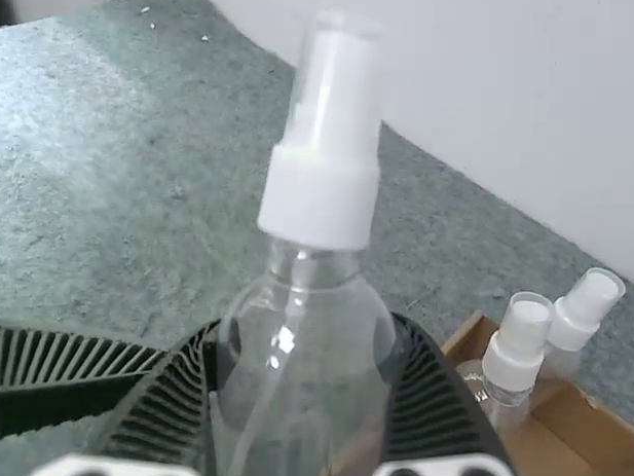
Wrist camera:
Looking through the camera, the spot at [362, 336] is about 0.105 m away.
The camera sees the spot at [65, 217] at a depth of 0.372 m.
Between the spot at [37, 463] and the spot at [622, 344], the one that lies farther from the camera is the spot at [622, 344].
